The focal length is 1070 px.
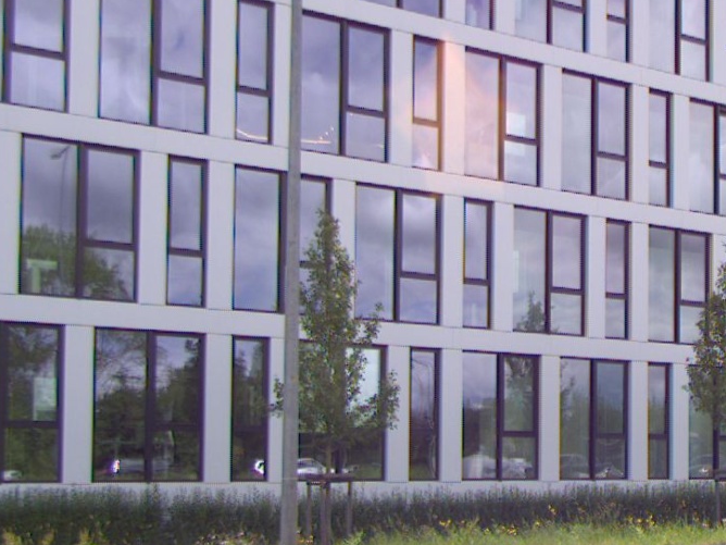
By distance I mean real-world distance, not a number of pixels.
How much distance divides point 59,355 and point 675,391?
15.1 m

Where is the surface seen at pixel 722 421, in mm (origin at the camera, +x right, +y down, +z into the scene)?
(7872, 3059, 22527)

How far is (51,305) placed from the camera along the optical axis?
22411 millimetres

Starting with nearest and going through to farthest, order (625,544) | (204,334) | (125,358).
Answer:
(625,544), (204,334), (125,358)

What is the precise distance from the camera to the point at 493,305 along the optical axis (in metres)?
25.9

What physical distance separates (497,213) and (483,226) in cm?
49

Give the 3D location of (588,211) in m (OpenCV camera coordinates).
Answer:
(5.77, -1.55, 27.30)

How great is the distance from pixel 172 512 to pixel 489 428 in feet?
26.1

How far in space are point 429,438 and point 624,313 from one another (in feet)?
20.8

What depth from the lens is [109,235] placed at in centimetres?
2309

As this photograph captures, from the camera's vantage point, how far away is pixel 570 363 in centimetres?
2788

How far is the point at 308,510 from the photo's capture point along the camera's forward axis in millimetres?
22492

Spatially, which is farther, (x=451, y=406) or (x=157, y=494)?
(x=451, y=406)

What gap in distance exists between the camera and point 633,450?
26780 mm

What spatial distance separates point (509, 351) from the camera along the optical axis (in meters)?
31.6

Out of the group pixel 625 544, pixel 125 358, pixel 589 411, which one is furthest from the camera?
pixel 125 358

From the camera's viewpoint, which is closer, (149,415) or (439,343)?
(149,415)

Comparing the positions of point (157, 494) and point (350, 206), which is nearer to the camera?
point (157, 494)

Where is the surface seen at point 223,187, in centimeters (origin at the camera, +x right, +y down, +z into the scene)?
(-281, -164, 2393)

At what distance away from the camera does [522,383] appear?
3072 centimetres

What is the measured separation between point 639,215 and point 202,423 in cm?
1238

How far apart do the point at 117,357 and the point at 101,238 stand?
6135 millimetres

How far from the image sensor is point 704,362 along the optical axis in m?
22.8
